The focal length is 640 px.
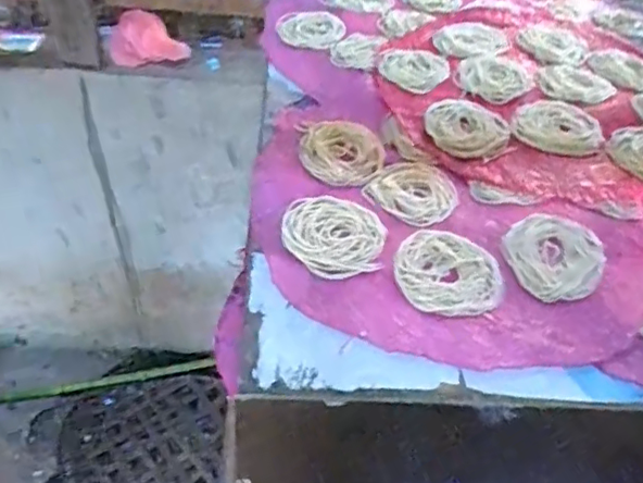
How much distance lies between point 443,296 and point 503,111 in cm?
22.1

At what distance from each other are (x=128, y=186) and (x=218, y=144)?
19.2 cm

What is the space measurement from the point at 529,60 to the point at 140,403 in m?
1.17

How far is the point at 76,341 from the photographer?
157.9cm

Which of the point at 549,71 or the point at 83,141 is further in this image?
the point at 83,141

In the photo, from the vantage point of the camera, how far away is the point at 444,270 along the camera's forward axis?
46.6 centimetres

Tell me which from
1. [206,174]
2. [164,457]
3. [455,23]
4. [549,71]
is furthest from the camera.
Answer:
[164,457]

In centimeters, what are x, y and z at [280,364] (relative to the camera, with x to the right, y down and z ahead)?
(-2.6, 7.8, 40.3)

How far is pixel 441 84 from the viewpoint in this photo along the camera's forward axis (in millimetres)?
610

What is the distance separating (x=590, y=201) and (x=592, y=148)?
73mm

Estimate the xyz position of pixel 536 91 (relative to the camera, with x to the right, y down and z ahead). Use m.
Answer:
(0.204, -0.142, 0.606)

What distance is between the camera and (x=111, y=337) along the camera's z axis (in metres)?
1.58

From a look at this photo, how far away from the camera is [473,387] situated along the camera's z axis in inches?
16.04

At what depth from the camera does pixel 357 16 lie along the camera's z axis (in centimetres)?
70.5

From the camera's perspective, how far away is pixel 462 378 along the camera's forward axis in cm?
41.1

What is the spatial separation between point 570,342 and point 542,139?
20.1cm

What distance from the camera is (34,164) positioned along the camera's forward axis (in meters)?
1.17

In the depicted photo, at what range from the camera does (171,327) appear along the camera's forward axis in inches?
60.97

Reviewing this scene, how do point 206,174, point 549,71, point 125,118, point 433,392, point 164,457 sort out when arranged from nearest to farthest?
point 433,392 < point 549,71 < point 125,118 < point 206,174 < point 164,457

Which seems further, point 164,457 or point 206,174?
point 164,457

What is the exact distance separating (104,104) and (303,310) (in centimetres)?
73.1

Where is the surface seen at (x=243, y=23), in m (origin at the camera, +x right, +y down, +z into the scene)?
(-0.126, -0.352, 1.031)
